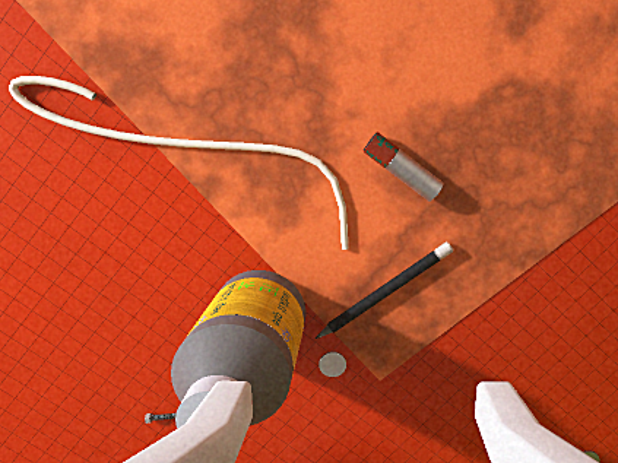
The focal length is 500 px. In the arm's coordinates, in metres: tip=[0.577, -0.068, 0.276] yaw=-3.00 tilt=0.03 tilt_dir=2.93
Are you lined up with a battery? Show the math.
Battery: pixel (403, 167)
Spot straight below the gripper: (359, 220)
Error right in the picture ≈ 0.025 m
Error up in the picture ≈ 0.036 m
Picture right, in the arm's axes = (cos(yaw), sin(yaw)) = (cos(-3.00), sin(-3.00)) = (-0.990, -0.141)
Picture up, in the arm's axes = (-sin(yaw), cos(yaw)) = (0.141, -0.990)
Move = error right × picture right + error up × picture up = 0.025 × (-0.990, -0.141) + 0.036 × (0.141, -0.990) = (-0.020, -0.039) m
Goal = tip + move = (0.577, -0.068) + (-0.020, -0.039) = (0.557, -0.107) m
Length of the move = √((-0.020)² + (-0.039)²) = 0.044 m
Lined up (within 0.02 m)? 0.044 ≥ 0.02, so no
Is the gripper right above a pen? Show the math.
Pen: pixel (387, 289)
Spot straight below the gripper: (359, 220)
Error right in the picture ≈ 0.018 m
Error up in the picture ≈ -0.042 m
Picture right, in the arm's axes = (cos(yaw), sin(yaw)) = (cos(-3.00), sin(-3.00)) = (-0.990, -0.141)
Picture up, in the arm's axes = (-sin(yaw), cos(yaw)) = (0.141, -0.990)
Move = error right × picture right + error up × picture up = 0.018 × (-0.990, -0.141) + (-0.042) × (0.141, -0.990) = (-0.024, 0.039) m
Goal = tip + move = (0.577, -0.068) + (-0.024, 0.039) = (0.553, -0.029) m
Length of the move = √((-0.024)² + 0.039²) = 0.046 m
Lined up (within 0.02 m)? 0.046 ≥ 0.02, so no
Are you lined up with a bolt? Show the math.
Bolt: pixel (161, 416)
Spot straight below the gripper: (359, 220)
Error right in the picture ≈ -0.134 m
Error up in the picture ≈ -0.137 m
Picture right, in the arm's axes = (cos(yaw), sin(yaw)) = (cos(-3.00), sin(-3.00)) = (-0.990, -0.141)
Picture up, in the arm's axes = (-sin(yaw), cos(yaw)) = (0.141, -0.990)
Move = error right × picture right + error up × picture up = -0.134 × (-0.990, -0.141) + (-0.137) × (0.141, -0.990) = (0.113, 0.155) m
Goal = tip + move = (0.577, -0.068) + (0.113, 0.155) = (0.690, 0.087) m
Length of the move = √(0.113² + 0.155²) = 0.192 m
Lined up (within 0.02 m)? 0.192 ≥ 0.02, so no
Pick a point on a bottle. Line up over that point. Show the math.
Bottle: pixel (243, 343)
Spot straight below the gripper: (359, 220)
Error right in the picture ≈ -0.055 m
Error up in the picture ≈ -0.039 m
Picture right, in the arm's axes = (cos(yaw), sin(yaw)) = (cos(-3.00), sin(-3.00)) = (-0.990, -0.141)
Picture up, in the arm's axes = (-sin(yaw), cos(yaw)) = (0.141, -0.990)
Move = error right × picture right + error up × picture up = -0.055 × (-0.990, -0.141) + (-0.039) × (0.141, -0.990) = (0.049, 0.046) m
Goal = tip + move = (0.577, -0.068) + (0.049, 0.046) = (0.626, -0.022) m
Length of the move = √(0.049² + 0.046²) = 0.067 m
Lined up already (within 0.02 m)? 0.067 ≥ 0.02, so no
